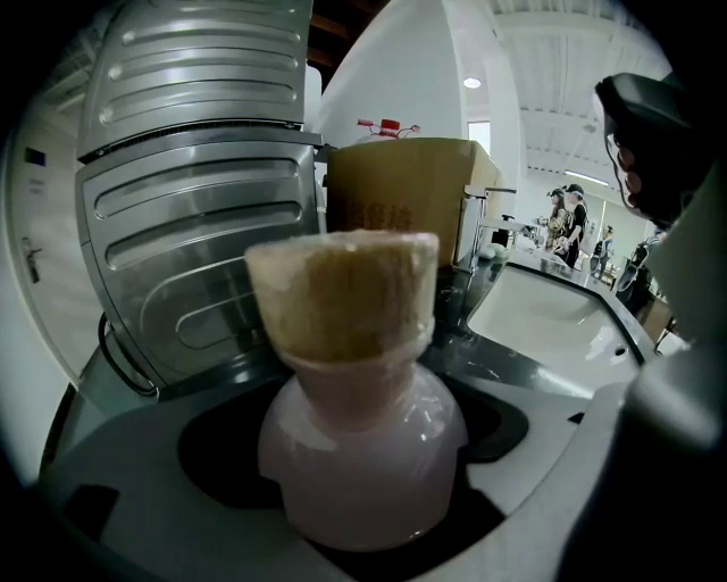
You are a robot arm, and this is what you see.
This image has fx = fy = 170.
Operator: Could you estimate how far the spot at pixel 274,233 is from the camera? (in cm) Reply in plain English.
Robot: 33.3 cm from the camera.
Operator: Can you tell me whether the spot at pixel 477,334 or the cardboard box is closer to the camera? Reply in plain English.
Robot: Going with the spot at pixel 477,334.
